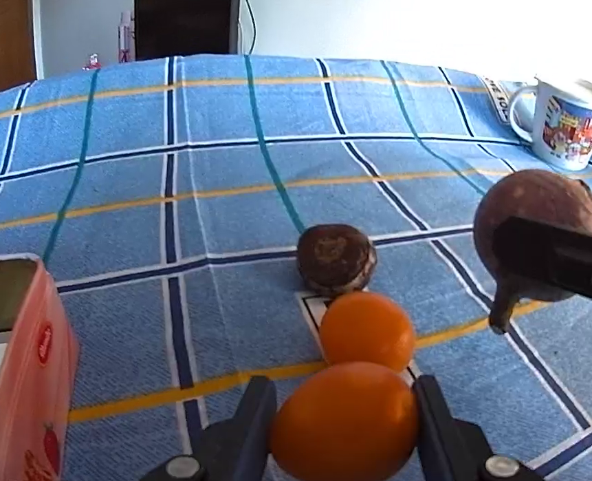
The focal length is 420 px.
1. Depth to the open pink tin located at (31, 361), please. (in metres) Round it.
About 0.12 metres from the camera.
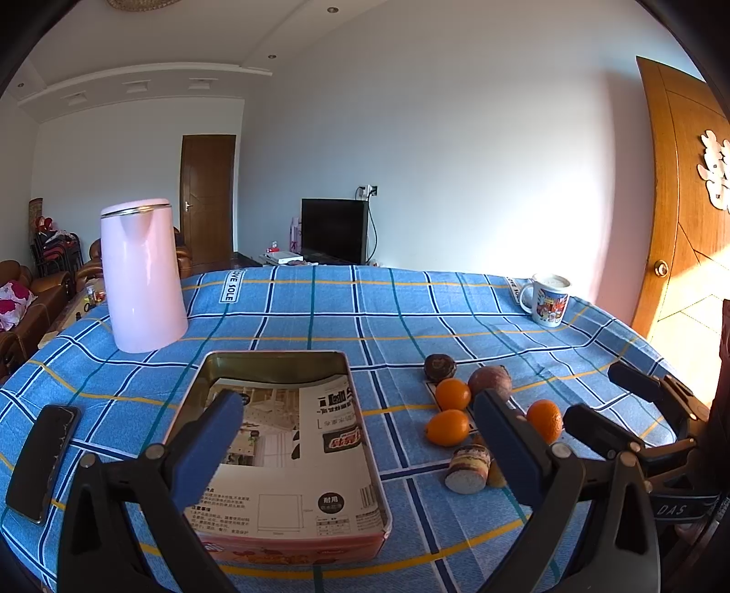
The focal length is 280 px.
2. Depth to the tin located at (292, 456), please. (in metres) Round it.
About 0.21 metres from the camera.
